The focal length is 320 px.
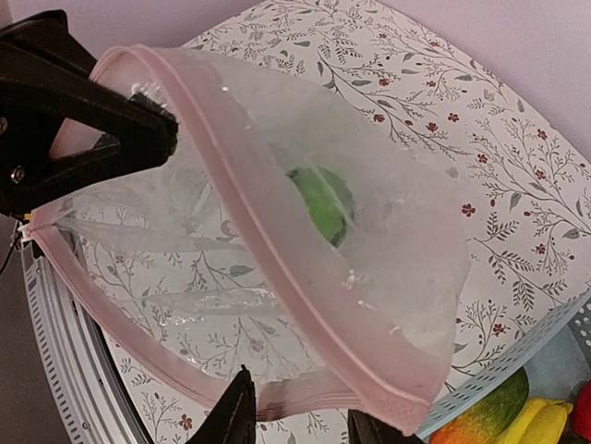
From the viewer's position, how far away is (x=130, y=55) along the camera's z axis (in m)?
0.07

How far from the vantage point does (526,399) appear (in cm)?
20.6

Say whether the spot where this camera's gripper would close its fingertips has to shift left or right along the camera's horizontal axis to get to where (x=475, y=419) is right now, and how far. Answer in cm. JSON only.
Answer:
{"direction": "right", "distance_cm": 15.5}

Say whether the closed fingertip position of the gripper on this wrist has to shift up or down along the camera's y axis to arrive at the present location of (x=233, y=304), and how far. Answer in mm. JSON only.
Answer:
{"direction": "down", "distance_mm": 41}

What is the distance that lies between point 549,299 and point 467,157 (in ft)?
0.68

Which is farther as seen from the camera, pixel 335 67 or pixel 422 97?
pixel 335 67

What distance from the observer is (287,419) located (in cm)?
28.3

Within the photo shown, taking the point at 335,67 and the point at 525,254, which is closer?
the point at 525,254

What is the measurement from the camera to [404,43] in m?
0.46

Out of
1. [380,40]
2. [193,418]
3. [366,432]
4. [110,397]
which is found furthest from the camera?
[380,40]

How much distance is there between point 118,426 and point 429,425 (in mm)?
367

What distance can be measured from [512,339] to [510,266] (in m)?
0.08

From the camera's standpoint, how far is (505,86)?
39.5 cm

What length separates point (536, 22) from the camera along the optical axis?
0.942 feet

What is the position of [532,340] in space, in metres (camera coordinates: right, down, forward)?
(0.220, 0.113, 0.222)

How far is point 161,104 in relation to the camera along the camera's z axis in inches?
3.34

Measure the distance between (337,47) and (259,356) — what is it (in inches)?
19.01

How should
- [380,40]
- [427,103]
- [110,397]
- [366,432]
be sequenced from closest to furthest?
[366,432] → [110,397] → [427,103] → [380,40]

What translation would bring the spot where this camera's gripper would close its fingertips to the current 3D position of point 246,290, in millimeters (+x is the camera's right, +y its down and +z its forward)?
(-57, 25, 243)

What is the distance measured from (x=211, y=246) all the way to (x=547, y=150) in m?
0.47

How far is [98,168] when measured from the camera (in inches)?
3.47

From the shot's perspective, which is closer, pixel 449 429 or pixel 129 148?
pixel 129 148

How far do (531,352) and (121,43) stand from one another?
2.699ft

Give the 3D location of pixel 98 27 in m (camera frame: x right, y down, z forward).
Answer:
(-0.404, -0.391, 0.469)

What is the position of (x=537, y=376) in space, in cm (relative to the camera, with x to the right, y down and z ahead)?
(26.4, 17.2, 24.4)

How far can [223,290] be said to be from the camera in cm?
34.3

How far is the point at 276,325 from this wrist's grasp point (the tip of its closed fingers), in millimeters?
231
